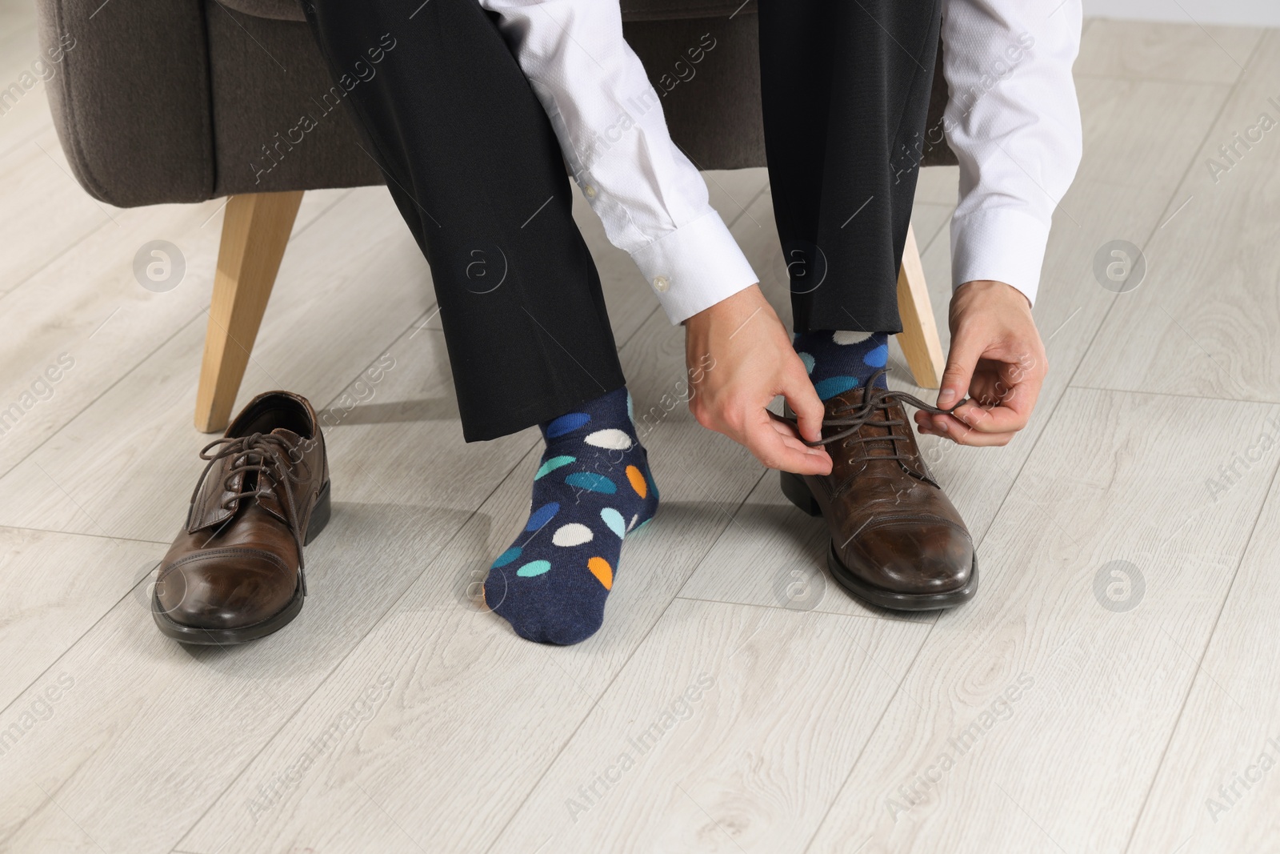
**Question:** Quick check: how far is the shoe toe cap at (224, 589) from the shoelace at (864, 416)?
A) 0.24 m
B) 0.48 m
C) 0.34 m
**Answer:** B) 0.48 m

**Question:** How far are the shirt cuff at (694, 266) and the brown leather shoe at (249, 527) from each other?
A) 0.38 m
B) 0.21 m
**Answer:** A) 0.38 m

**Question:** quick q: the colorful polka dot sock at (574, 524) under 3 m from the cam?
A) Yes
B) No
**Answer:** A) Yes

